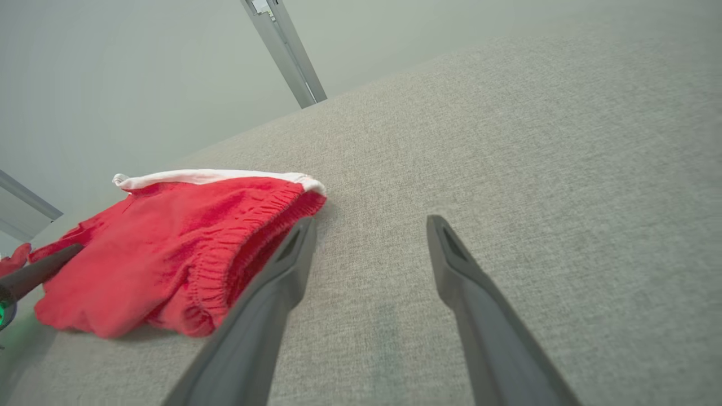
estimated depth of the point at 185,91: 65.7 cm
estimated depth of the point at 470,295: 7.3 cm
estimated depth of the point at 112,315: 16.9 cm
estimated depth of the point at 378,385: 12.0 cm
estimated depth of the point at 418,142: 21.8 cm
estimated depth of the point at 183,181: 21.5 cm
